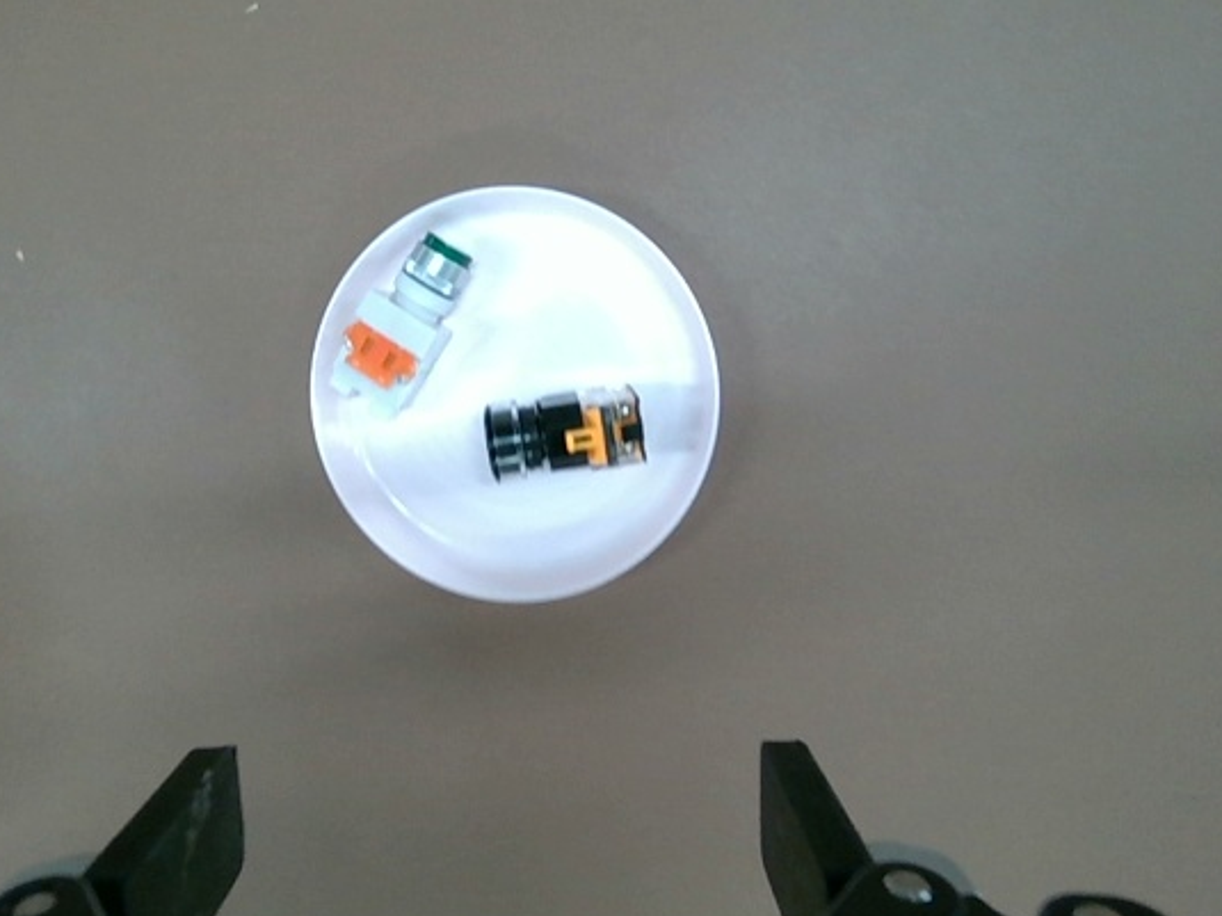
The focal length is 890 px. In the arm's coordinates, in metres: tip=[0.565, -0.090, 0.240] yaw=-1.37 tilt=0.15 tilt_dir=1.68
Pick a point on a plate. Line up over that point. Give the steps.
Plate: pixel (528, 549)
Going straight down, the gripper lands at: (607, 511)
Gap right in the image ≈ -0.037 m
Gap up in the image ≈ -0.018 m
Image right, in the arm's axes = (cos(yaw), sin(yaw)) = (cos(-1.37), sin(-1.37)) = (0.199, -0.980)
Image up, in the arm's axes = (-sin(yaw), cos(yaw)) = (0.980, 0.199)
Move = gap right · image right + gap up · image up = -0.037 · (0.199, -0.980) + (-0.018) · (0.980, 0.199) = (-0.025, 0.033) m
New position = tip + move = (0.565, -0.090) + (-0.025, 0.033) = (0.540, -0.057) m
Distance to move = √((-0.025)² + 0.033²) = 0.041 m
Lined up before moving (within 0.02 m)? 0.041 ≥ 0.02, so no
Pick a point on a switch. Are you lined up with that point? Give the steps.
Switch: pixel (394, 332)
Going straight down, the gripper lands at: (607, 511)
Gap right in the image ≈ -0.089 m
Gap up in the image ≈ 0.083 m
Image right, in the arm's axes = (cos(yaw), sin(yaw)) = (cos(-1.37), sin(-1.37)) = (0.199, -0.980)
Image up, in the arm's axes = (-sin(yaw), cos(yaw)) = (0.980, 0.199)
Move = gap right · image right + gap up · image up = -0.089 · (0.199, -0.980) + 0.083 · (0.980, 0.199) = (0.064, 0.104) m
New position = tip + move = (0.565, -0.090) + (0.064, 0.104) = (0.629, 0.014) m
Distance to move = √(0.064² + 0.104²) = 0.122 m
Lined up (within 0.02 m)? 0.122 ≥ 0.02, so no
